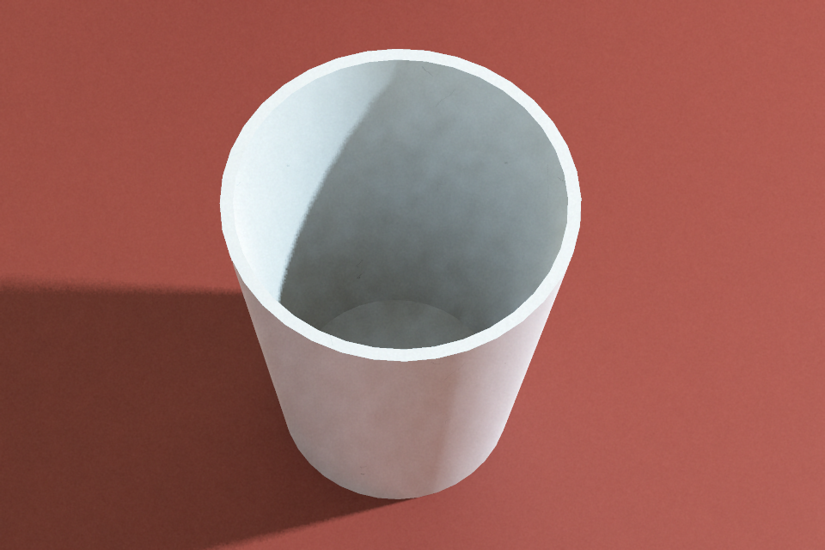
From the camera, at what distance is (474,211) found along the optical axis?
78.6cm

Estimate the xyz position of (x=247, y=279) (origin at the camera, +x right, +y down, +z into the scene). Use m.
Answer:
(-0.037, 0.001, 0.720)

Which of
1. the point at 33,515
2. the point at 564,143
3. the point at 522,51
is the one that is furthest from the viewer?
the point at 522,51

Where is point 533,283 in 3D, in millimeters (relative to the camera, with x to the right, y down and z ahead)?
(29, 2, 770)

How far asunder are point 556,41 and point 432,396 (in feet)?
0.547

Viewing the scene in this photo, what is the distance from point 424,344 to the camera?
82.0cm

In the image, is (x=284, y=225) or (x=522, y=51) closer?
(x=284, y=225)

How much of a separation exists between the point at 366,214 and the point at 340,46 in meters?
0.087

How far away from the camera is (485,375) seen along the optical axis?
2.412ft

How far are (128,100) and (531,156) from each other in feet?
0.493

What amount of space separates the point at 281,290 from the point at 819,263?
14.7 centimetres

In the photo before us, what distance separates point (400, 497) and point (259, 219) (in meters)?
0.087

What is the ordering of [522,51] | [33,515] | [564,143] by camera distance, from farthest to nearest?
[522,51]
[33,515]
[564,143]

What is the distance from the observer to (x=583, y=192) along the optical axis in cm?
84.7

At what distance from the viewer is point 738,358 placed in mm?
824

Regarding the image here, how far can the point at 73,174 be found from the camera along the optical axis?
0.847m

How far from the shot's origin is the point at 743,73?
0.866 meters

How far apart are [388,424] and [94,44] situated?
0.172m

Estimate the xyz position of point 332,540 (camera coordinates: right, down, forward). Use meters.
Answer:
(-0.020, 0.066, 0.797)

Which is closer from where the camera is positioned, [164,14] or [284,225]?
[284,225]

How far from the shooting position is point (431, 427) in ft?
2.478

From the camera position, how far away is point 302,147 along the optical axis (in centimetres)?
76.2
